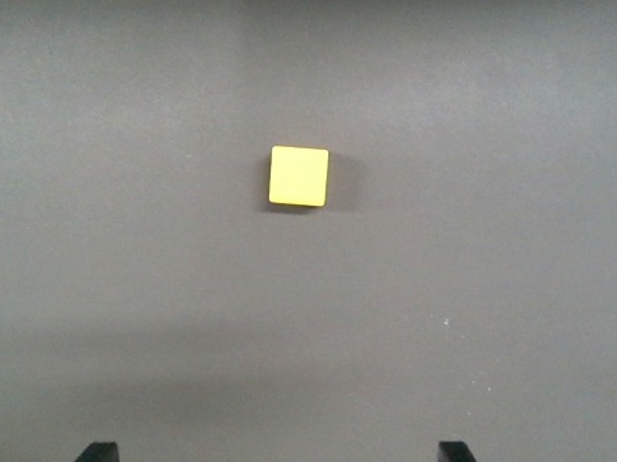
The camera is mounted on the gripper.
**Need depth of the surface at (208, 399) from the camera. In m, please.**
0.573 m

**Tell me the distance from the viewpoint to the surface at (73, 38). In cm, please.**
53.3 cm

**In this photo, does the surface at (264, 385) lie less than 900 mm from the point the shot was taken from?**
yes

